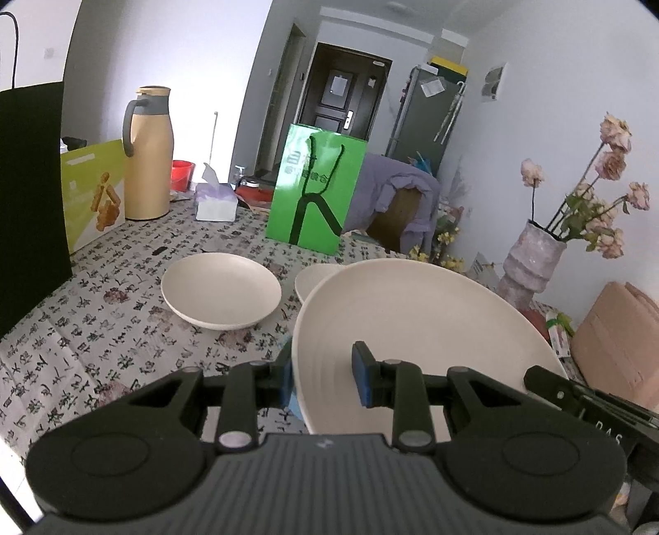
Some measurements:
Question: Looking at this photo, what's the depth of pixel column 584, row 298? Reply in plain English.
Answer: Close to 31.7in.

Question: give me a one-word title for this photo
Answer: tableware

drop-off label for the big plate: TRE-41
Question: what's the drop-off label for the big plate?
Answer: the drop-off label for the big plate is TRE-41.

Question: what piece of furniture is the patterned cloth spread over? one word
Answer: table

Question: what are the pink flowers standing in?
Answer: they're in a pale ridged vase.

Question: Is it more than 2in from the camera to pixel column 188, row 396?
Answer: yes

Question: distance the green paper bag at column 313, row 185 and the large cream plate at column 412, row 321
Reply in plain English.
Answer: The distance is about 20.7in.

